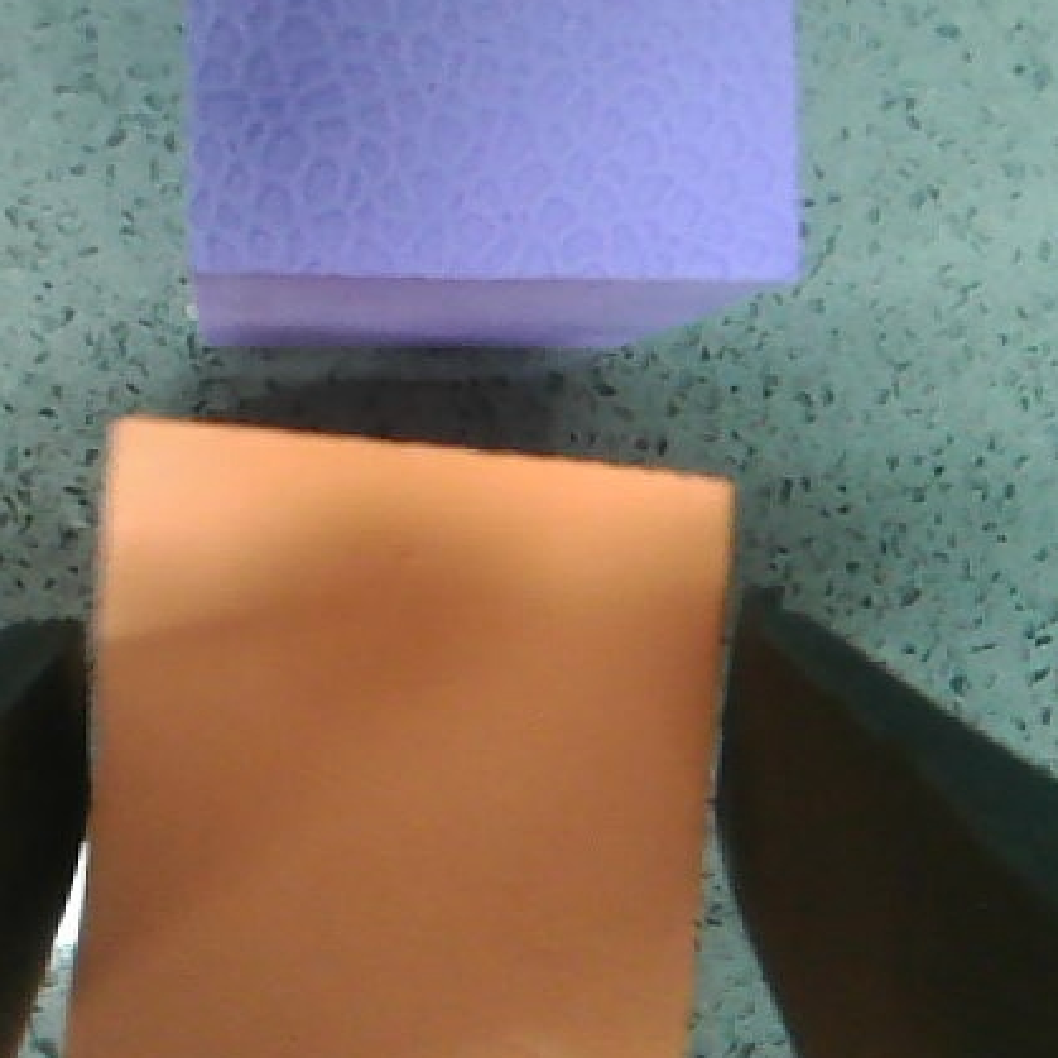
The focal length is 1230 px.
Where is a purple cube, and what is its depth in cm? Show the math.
Position in the image: (493, 89)
Opposite edges: (193, 103), (794, 103)
Size in the image = 794 - 193 = 601 px
Real size ≈ 5.9 cm
Distance = focal length * real size / size in the image = 1230 * 5.9 / 601 = 12.1 cm
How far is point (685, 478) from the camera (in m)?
0.121
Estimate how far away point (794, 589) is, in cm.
18.2
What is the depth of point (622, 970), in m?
0.116
